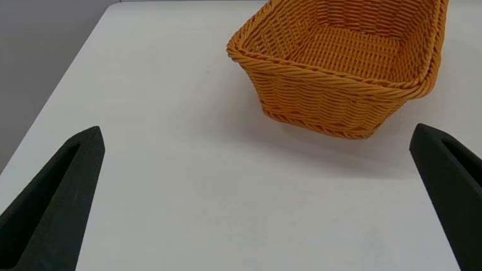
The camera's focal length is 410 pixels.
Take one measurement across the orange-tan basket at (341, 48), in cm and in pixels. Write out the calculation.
True size: about 20.0 cm
Edges: (233, 35), (439, 66)
Apparent size = sqrt((439 - 233)^2 + (66 - 35)^2) = 208 px
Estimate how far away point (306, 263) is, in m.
0.33
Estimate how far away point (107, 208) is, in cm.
36.7
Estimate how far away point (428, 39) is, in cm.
41.7
